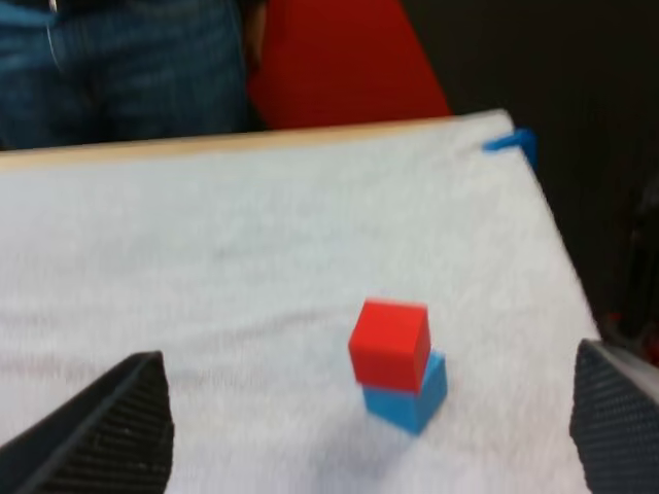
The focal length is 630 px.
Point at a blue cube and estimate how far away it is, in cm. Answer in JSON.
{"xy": [408, 411], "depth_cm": 38.5}
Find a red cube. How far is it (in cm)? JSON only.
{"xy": [389, 340], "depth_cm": 36.2}
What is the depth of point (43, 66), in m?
0.743
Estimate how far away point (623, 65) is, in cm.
94.5
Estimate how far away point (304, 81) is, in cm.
95.7
